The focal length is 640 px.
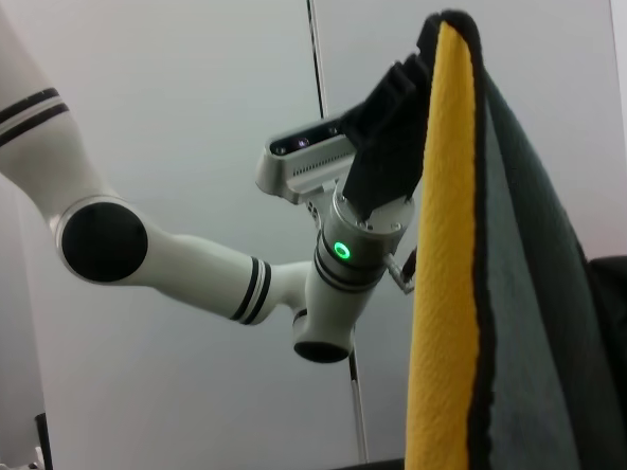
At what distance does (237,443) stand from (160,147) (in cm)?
38.8

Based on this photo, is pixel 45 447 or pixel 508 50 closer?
pixel 508 50

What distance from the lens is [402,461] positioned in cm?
78.7

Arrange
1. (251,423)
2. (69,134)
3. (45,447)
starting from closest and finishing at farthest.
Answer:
(69,134) < (251,423) < (45,447)

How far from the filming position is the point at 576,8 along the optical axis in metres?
0.837

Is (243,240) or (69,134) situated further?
(243,240)

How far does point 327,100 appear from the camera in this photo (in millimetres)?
828

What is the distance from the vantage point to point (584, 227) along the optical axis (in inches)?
32.52

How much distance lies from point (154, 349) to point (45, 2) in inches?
18.16

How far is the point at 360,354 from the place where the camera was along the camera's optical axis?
0.815 meters

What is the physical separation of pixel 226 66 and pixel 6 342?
2.873 metres

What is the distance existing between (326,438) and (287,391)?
0.254 feet

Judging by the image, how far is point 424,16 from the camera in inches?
32.71

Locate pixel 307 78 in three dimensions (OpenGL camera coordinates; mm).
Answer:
(-7, 201, -828)

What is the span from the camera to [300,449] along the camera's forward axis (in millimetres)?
811

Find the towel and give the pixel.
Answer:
[447, 302]

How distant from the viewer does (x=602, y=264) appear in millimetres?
627

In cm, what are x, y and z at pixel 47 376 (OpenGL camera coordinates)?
(-33.2, -17.7, -81.1)
